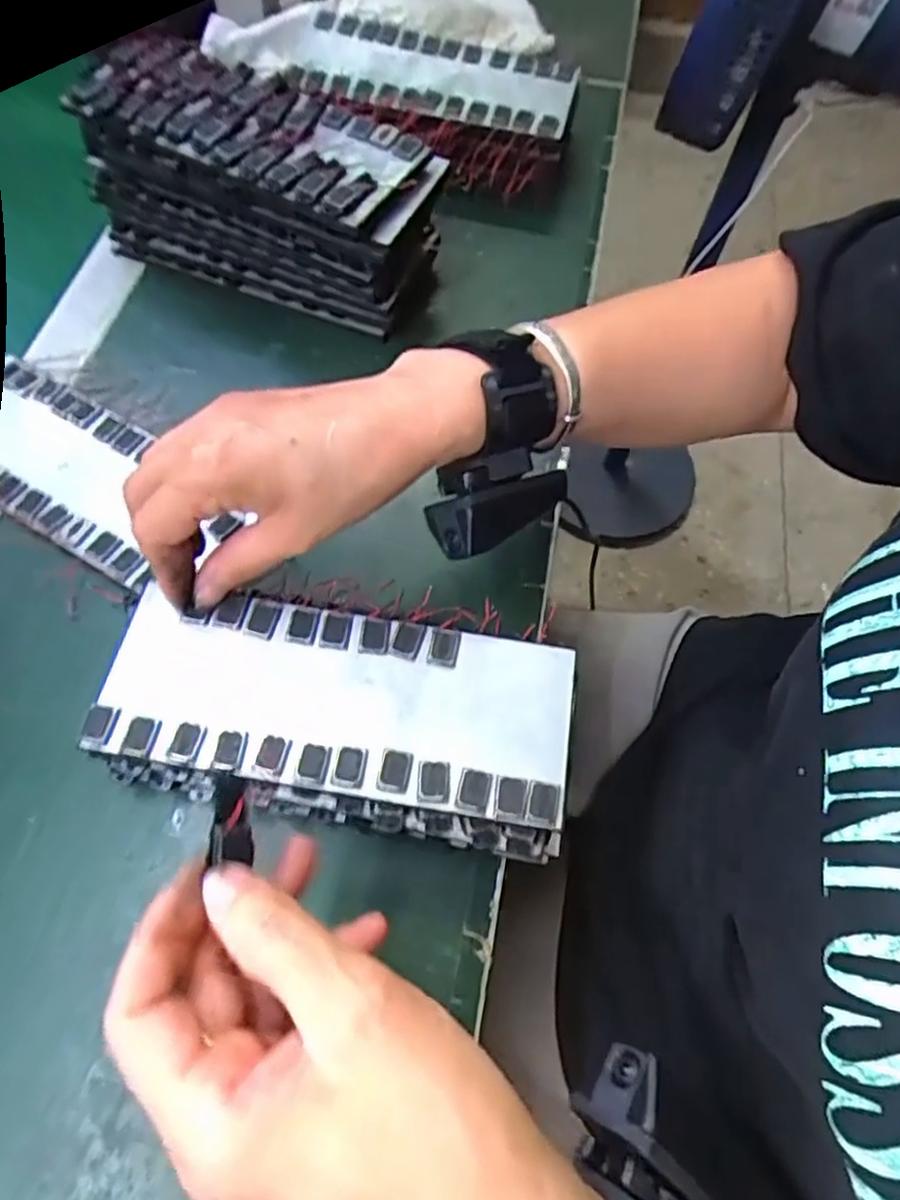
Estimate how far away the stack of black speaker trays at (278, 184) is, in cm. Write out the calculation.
Endpoints: (61, 99), (438, 251)
Real size ≈ 25.6 cm
Size in the image = sqrt((438 - 61)^2 + (251 - 99)^2) = 406 px
Focal length ≈ 690 px
Depth = focal length * real size / size in the image = 690 * 25.6 / 406 = 43.5 cm
